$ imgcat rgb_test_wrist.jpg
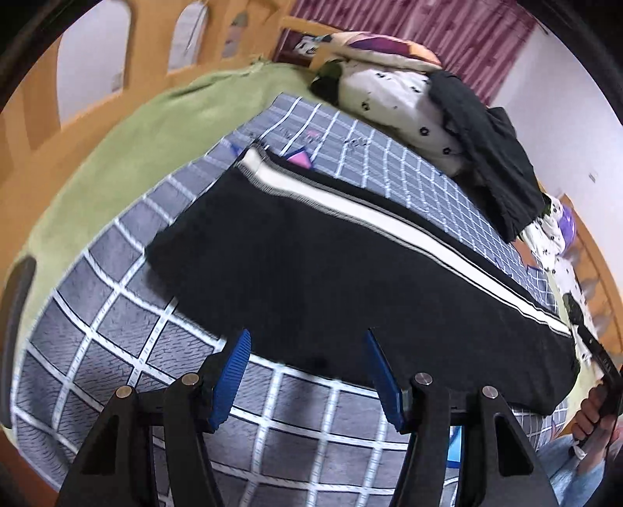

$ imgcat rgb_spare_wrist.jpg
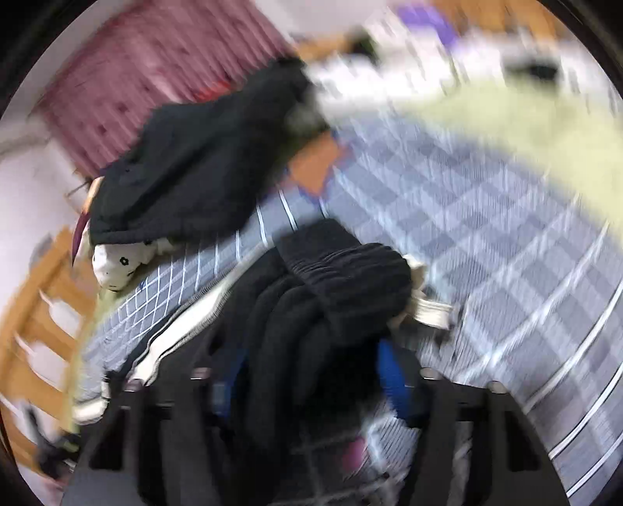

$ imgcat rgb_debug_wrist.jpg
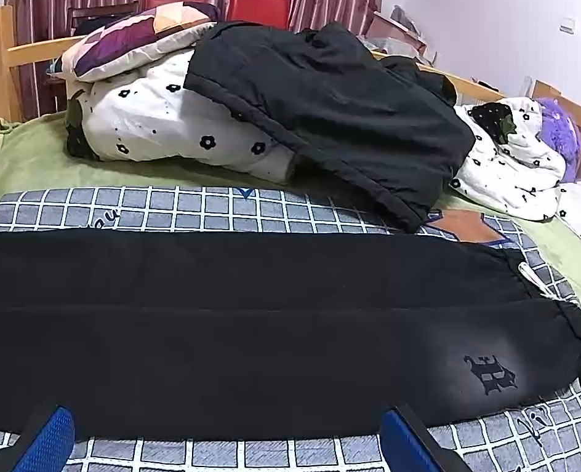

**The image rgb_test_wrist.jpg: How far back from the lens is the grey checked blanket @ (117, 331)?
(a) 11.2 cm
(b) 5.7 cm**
(a)

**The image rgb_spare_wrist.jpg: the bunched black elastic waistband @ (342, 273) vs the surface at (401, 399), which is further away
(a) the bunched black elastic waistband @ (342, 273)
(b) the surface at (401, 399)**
(a)

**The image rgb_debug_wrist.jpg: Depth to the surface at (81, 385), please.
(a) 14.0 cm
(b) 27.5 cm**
(b)

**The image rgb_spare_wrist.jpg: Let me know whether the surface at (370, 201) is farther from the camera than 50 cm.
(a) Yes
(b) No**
(b)

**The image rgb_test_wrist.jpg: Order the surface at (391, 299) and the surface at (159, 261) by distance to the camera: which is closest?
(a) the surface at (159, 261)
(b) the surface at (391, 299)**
(a)

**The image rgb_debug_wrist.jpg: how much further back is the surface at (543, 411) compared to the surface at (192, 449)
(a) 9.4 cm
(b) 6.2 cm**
(a)

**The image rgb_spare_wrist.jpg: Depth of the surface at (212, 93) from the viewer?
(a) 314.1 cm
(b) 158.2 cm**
(b)

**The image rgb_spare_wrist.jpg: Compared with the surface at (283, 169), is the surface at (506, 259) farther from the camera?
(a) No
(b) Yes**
(a)

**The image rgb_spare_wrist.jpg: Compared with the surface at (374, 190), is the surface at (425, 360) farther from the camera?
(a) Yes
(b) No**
(b)

